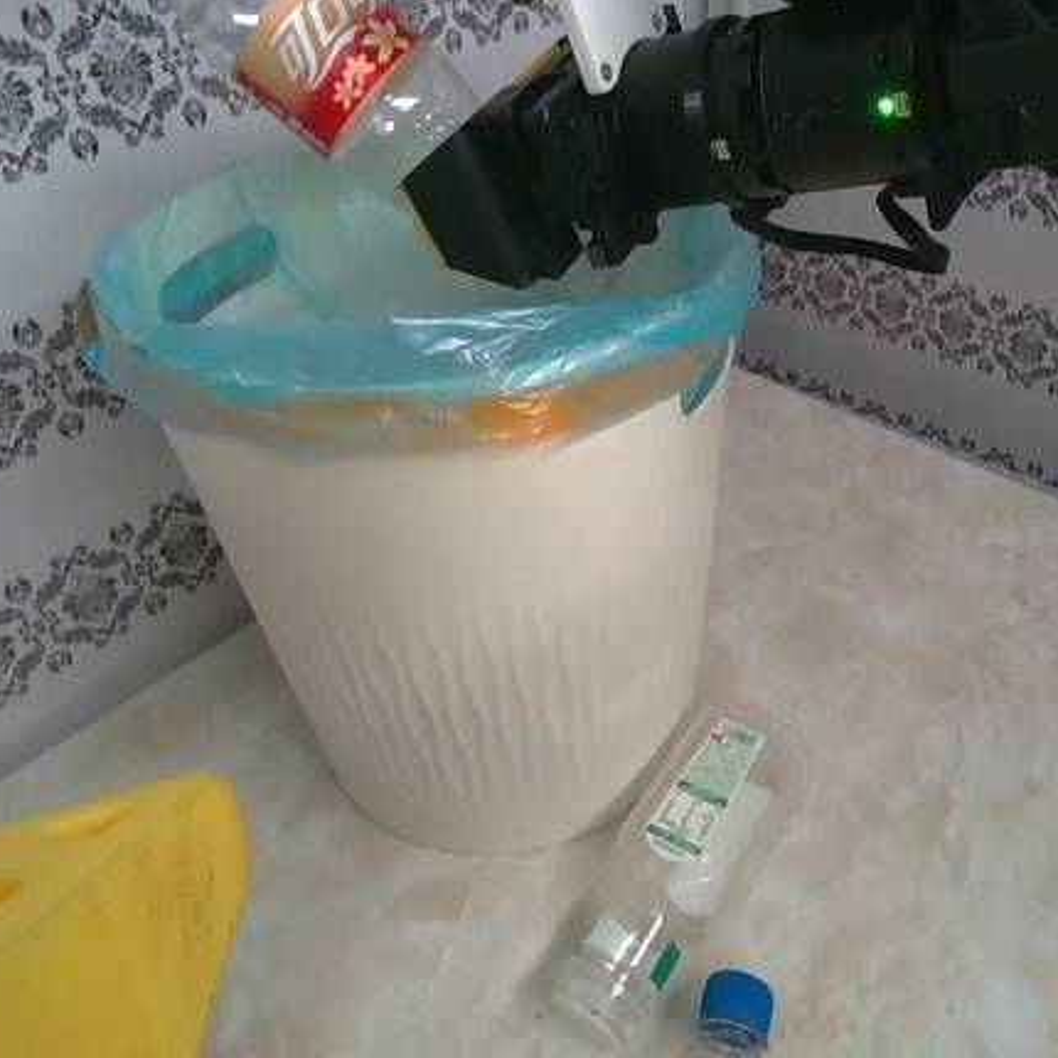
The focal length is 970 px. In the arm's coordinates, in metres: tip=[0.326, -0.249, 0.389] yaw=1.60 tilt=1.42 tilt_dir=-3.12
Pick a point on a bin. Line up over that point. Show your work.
Bin: at (461, 618)
Spot straight below the gripper: below the image
Error right in the image ≈ -0.078 m
Error up in the image ≈ 0.218 m
Image right, in the arm's axes = (cos(yaw), sin(yaw)) = (cos(1.60), sin(1.60)) = (-0.029, 1.000)
Image up, in the arm's axes = (-sin(yaw), cos(yaw)) = (-1.000, -0.029)
Move = error right * image right + error up * image up = -0.078 * (-0.029, 1.000) + 0.218 * (-1.000, -0.029) = (-0.216, -0.084) m
New position = tip + move = (0.326, -0.249) + (-0.216, -0.084) = (0.110, -0.333) m
Length of the move = sqrt((-0.216)^2 + (-0.084)^2) = 0.232 m
Lined up to begin with (within 0.02 m)? 0.232 >= 0.02, so no
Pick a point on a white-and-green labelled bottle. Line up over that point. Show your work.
White-and-green labelled bottle: at (695, 823)
Spot straight below the gripper: below the image
Error right in the image ≈ 0.014 m
Error up in the image ≈ 0.217 m
Image right, in the arm's axes = (cos(yaw), sin(yaw)) = (cos(1.60), sin(1.60)) = (-0.029, 1.000)
Image up, in the arm's axes = (-sin(yaw), cos(yaw)) = (-1.000, -0.029)
Move = error right * image right + error up * image up = 0.014 * (-0.029, 1.000) + 0.217 * (-1.000, -0.029) = (-0.217, 0.008) m
New position = tip + move = (0.326, -0.249) + (-0.217, 0.008) = (0.109, -0.241) m
Length of the move = sqrt((-0.217)^2 + 0.008^2) = 0.217 m
Lined up to begin with (within 0.02 m)? 0.217 >= 0.02, so no
